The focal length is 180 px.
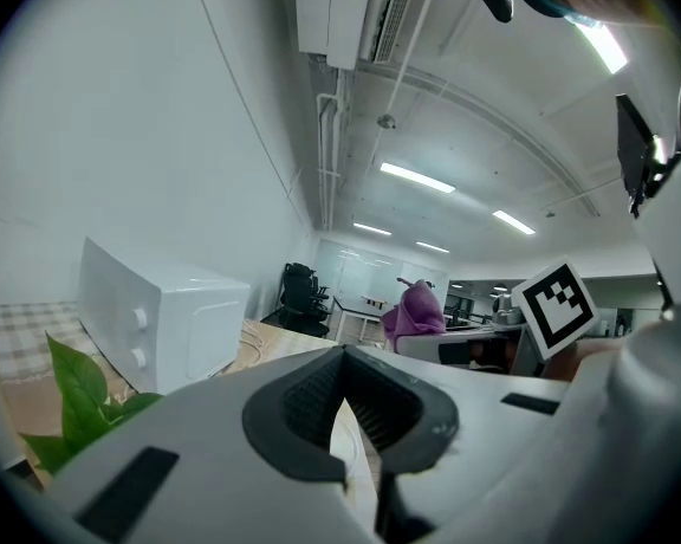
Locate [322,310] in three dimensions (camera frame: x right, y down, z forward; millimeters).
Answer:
(-264, 559, 2554)

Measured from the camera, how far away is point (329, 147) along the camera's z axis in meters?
2.127

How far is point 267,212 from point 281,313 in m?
1.271

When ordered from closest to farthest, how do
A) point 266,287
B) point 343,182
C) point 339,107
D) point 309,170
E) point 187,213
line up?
point 187,213
point 339,107
point 266,287
point 309,170
point 343,182

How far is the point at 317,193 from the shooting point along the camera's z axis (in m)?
4.198

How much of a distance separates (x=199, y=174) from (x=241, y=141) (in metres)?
0.510

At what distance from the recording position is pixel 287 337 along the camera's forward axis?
842 millimetres

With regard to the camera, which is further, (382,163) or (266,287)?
(266,287)

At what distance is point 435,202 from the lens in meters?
4.137

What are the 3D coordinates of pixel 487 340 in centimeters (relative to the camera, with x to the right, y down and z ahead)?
(13.3, 6.4, 13.1)

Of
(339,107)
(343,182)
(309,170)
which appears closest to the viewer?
(339,107)

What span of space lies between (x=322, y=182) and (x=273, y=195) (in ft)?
4.293

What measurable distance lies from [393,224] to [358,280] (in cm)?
219.7

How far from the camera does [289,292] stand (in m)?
2.199

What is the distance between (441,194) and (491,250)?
10.717 feet

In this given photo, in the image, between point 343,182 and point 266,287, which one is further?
point 343,182

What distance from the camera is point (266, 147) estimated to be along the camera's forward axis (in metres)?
1.486

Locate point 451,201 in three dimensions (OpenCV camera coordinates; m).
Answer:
(2.759, -1.724, 3.829)

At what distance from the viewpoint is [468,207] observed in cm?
377.9

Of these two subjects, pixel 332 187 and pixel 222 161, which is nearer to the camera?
pixel 222 161

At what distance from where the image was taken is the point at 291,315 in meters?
2.042

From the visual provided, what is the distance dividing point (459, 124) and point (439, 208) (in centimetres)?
270.6

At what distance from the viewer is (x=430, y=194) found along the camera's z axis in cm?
385.8
